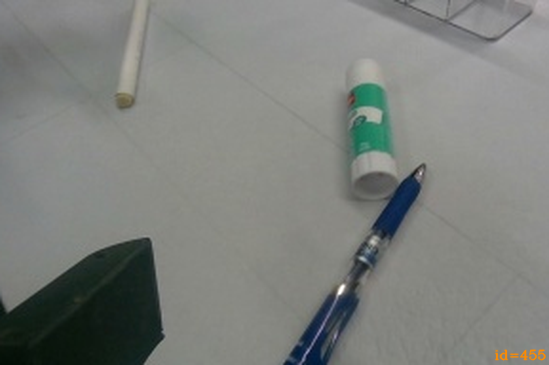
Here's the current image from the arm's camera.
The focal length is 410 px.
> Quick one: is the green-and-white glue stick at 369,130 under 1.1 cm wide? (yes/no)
no
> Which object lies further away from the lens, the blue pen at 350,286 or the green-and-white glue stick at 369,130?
the green-and-white glue stick
